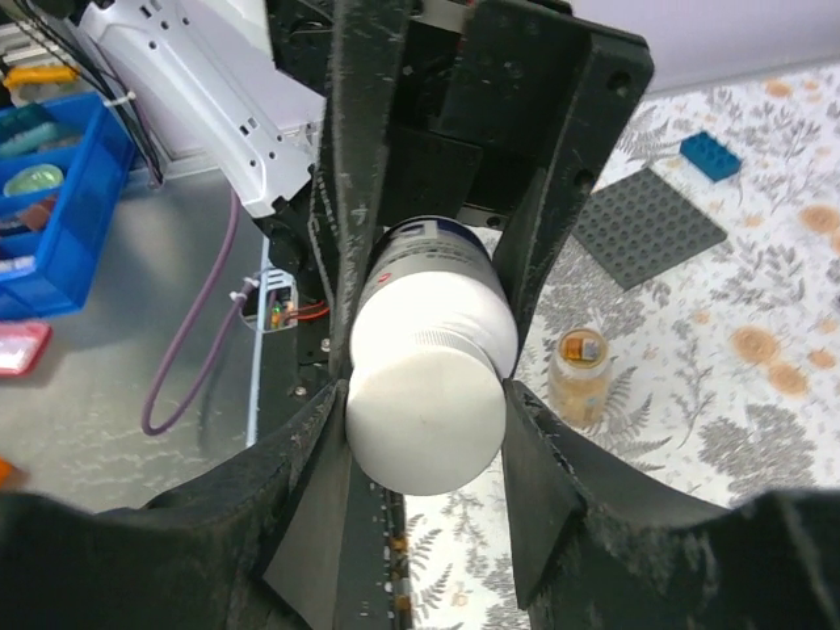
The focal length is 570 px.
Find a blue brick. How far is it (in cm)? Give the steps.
Position in the image: (700, 147)
Endpoints: (688, 138), (731, 174)
Size in the image = √((731 − 688)² + (174 − 138)²) = 56 px
True size ≈ 6.6 cm
Distance from the camera = focal length × true size ÷ size in the image = 570 × 6.6 ÷ 56 = 67.2 cm
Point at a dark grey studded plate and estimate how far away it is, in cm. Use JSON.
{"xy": [642, 230], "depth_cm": 60.9}
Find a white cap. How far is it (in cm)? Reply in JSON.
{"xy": [425, 399], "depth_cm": 13.2}
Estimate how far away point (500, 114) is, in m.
0.201
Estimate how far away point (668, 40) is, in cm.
76.4
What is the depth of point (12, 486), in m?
0.554
